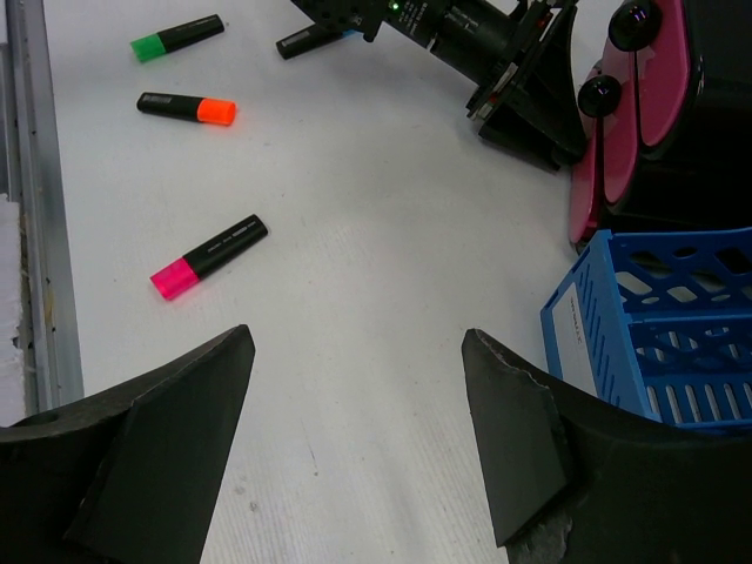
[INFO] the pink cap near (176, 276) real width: 1.2 inches
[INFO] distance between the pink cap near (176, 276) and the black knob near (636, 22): 14.9 inches
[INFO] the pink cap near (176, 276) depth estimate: 15.1 inches
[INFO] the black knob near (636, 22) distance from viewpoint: 11.3 inches
